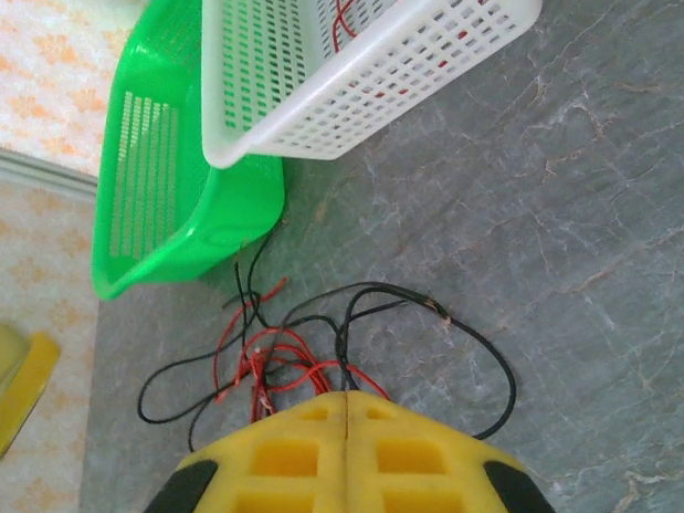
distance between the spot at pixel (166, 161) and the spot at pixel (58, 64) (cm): 23.2
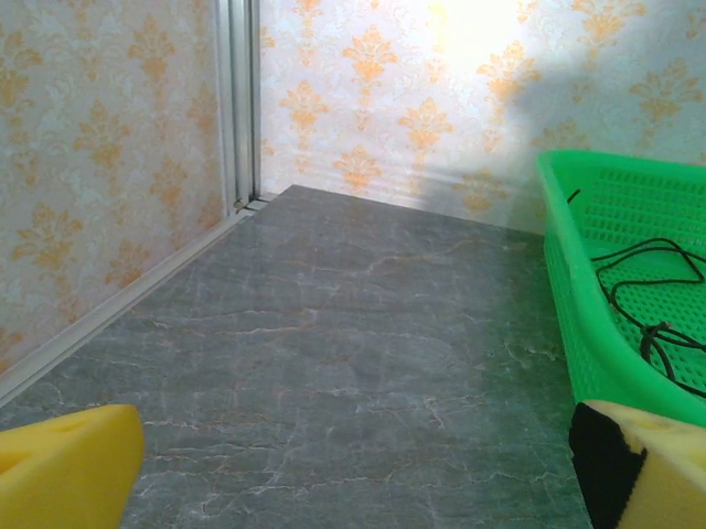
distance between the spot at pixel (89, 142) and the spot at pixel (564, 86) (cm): 43.0
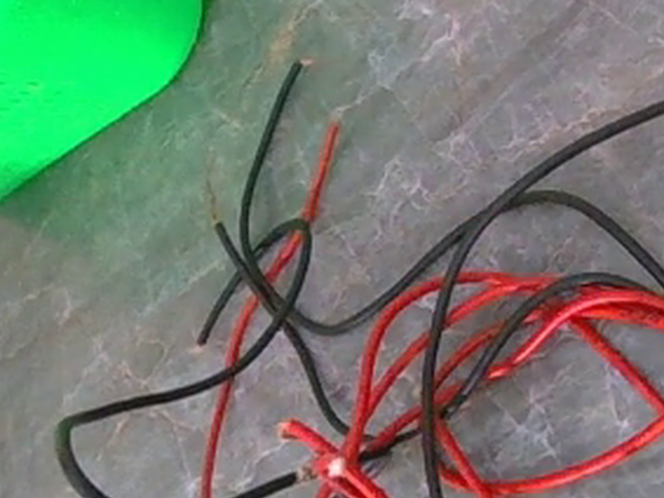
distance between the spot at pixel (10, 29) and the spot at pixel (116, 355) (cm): 13.7
